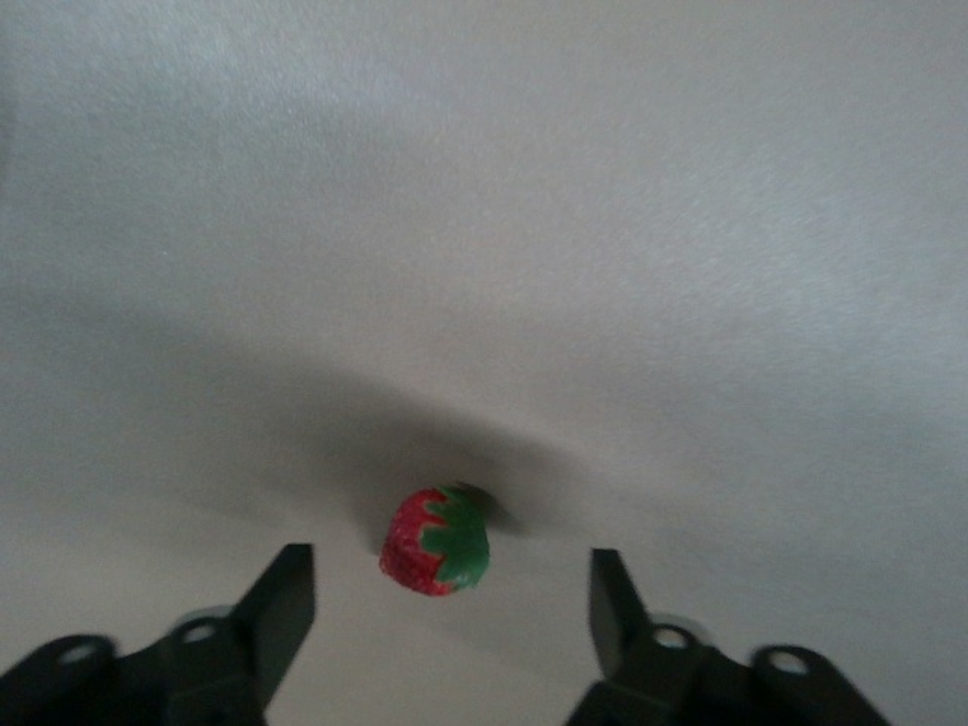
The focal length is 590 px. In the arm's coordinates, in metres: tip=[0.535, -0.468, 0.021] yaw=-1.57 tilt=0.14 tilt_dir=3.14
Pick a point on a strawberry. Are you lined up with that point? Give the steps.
Strawberry: at (437, 540)
Spot straight below the gripper: (452, 590)
Offset right in the image: about -0.003 m
Offset up in the image: about 0.014 m
Image right, in the arm's axes = (cos(yaw), sin(yaw)) = (cos(-1.57), sin(-1.57)) = (0.001, -1.000)
Image up, in the arm's axes = (-sin(yaw), cos(yaw)) = (1.000, 0.001)
Move = offset right * image right + offset up * image up = -0.003 * (0.001, -1.000) + 0.014 * (1.000, 0.001) = (0.014, 0.003) m
New position = tip + move = (0.535, -0.468) + (0.014, 0.003) = (0.549, -0.465) m
Length of the move = sqrt(0.014^2 + 0.003^2) = 0.014 m
Lined up (within 0.02 m)? 0.014 < 0.02, so yes
